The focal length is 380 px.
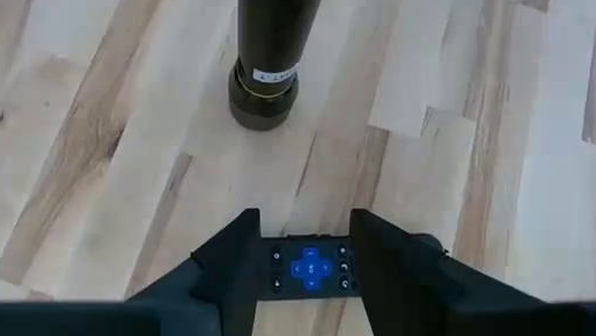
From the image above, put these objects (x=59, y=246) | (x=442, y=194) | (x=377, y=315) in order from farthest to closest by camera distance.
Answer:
(x=442, y=194) > (x=59, y=246) > (x=377, y=315)

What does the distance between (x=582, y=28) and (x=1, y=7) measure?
0.476m

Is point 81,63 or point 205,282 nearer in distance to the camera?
point 205,282

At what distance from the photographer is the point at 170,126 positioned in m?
0.273

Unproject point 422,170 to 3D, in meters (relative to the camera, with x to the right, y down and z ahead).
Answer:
(0.096, 0.002, 0.295)

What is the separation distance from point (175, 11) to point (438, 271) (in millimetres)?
288

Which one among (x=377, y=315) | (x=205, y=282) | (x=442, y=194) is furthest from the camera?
(x=442, y=194)

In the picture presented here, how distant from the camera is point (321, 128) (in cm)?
28.9

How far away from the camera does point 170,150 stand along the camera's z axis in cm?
27.0

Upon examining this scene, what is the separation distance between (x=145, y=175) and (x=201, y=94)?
0.073 m

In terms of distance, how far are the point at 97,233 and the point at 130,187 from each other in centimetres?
3.8

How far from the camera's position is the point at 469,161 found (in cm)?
30.1

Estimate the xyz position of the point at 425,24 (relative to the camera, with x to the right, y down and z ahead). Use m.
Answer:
(0.105, -0.119, 0.316)

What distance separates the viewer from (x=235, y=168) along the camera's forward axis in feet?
0.902

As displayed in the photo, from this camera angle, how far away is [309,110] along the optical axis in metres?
0.290

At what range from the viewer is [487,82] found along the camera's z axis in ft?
1.031

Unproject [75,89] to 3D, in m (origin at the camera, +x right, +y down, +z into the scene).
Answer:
(-0.165, -0.058, 0.266)

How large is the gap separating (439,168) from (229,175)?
161 mm

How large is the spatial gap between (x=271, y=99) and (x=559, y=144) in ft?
0.788

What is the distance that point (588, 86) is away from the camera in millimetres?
325

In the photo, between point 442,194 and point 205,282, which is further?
point 442,194

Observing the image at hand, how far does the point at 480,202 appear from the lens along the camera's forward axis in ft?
0.973

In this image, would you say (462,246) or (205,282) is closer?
(205,282)
